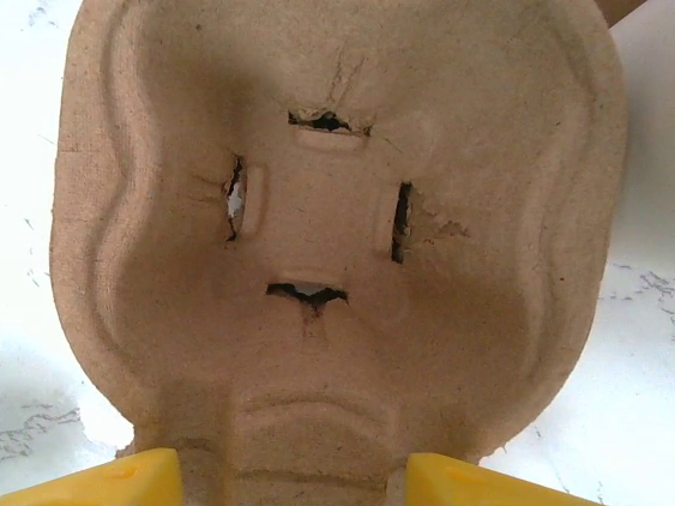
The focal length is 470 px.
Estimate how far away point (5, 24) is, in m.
0.153
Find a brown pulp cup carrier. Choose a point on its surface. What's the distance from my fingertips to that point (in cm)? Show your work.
Where the fingertips would meet: pixel (293, 471), depth ≈ 9.3 cm
Brown pulp cup carrier: pixel (332, 209), depth ≈ 12.7 cm
Forward = object depth − fingertip depth = 12.7 − 9.3 = 3.4 cm
Right of the fingertips ≈ 1.1 cm
Down from the fingertips ≈ -5.7 cm
Distance = √(forward² + right² + down²) = √(3.4² + 1.1² + (-5.7)²) = 6.7 cm
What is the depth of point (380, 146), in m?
0.125
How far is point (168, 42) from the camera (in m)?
0.088
